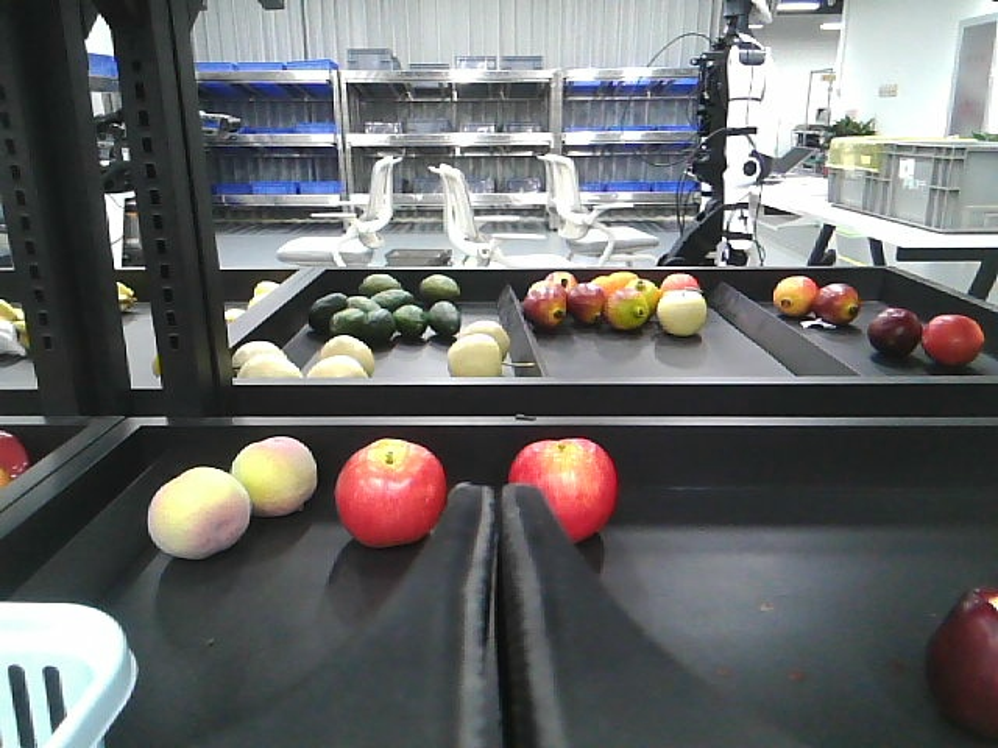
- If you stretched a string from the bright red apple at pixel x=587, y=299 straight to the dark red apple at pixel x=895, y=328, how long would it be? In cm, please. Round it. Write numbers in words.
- Forty-nine centimetres.
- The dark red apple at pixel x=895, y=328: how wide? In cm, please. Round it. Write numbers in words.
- Eight centimetres.
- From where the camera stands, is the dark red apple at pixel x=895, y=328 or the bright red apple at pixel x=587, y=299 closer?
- The dark red apple.
